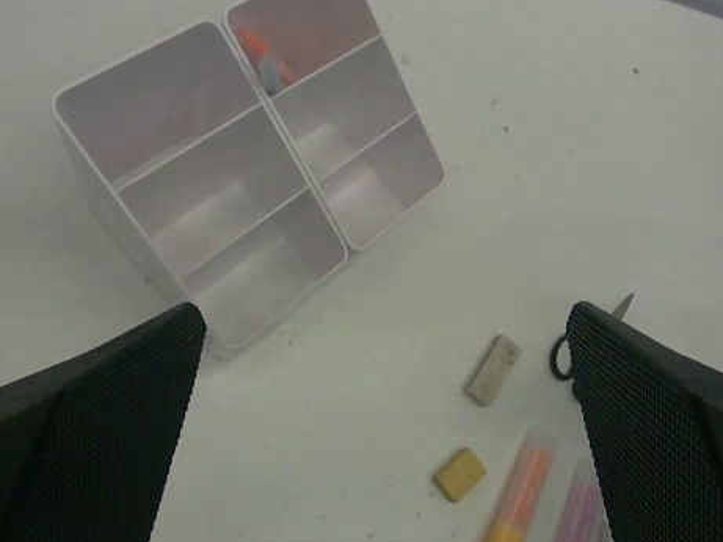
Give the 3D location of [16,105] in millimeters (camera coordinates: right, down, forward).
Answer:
(-228, -110, 416)

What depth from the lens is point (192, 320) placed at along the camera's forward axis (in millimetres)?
148

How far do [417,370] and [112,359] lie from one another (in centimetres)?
35.7

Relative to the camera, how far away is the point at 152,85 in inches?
13.37

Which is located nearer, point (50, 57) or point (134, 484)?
point (134, 484)

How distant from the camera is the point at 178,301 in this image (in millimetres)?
366

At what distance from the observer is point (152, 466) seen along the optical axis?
0.414 ft

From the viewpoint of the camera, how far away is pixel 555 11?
593 millimetres

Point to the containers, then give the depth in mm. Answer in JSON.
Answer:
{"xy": [129, 66], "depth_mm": 310}

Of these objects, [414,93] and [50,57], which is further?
[414,93]

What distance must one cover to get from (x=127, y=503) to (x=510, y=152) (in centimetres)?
47.3

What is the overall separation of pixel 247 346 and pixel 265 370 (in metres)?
0.02

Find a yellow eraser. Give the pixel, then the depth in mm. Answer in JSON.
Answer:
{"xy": [461, 473], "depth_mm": 431}

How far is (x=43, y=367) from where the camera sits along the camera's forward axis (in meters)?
0.38

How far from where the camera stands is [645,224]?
1.827 feet

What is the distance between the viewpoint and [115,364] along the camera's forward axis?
113 mm

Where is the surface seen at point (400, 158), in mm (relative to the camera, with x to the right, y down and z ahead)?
(28, -78, 424)

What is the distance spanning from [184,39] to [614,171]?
41.1 centimetres

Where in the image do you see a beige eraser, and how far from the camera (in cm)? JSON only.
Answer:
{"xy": [494, 370], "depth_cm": 46.2}

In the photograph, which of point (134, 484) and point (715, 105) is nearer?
point (134, 484)
